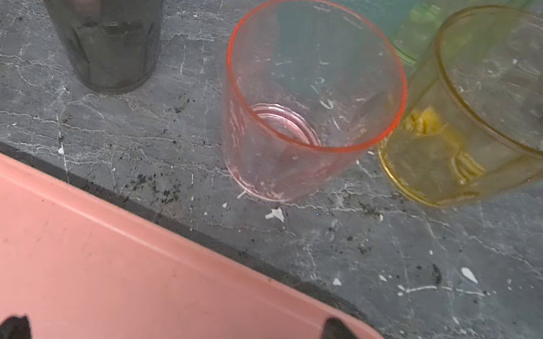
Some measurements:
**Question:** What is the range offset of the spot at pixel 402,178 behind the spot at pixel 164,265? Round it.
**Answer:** around 5 cm

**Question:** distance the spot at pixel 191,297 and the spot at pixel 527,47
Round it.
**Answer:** around 22 cm

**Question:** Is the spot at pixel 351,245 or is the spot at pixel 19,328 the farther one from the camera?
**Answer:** the spot at pixel 351,245

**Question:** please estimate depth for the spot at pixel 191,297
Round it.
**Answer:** around 23 cm

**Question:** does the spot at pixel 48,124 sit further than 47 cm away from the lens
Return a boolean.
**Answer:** false

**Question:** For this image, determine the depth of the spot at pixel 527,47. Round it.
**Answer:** around 25 cm

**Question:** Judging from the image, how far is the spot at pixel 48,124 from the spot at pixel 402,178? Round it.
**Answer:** around 22 cm

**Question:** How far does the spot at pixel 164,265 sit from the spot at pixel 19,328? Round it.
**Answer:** around 15 cm

